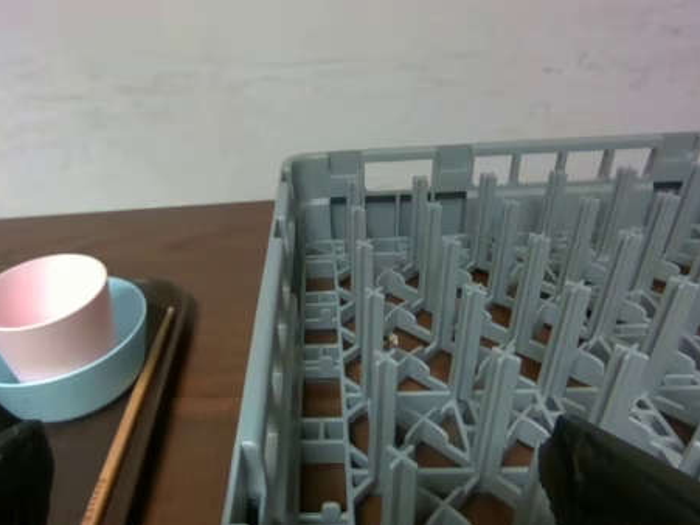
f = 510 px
To push the glossy pink cup aside, should the gripper travel along the right or left part of the frame?
(1) left
(2) right
Answer:
1
If the glossy pink cup were moved across to the opposite side of the gripper, which way would it go in the image, right or left?
(1) right
(2) left
Answer:
1
Does moving the light-blue bowl at pixel (61, 398) to the image centre require increasing its x-coordinate?
(1) no
(2) yes
Answer:
2
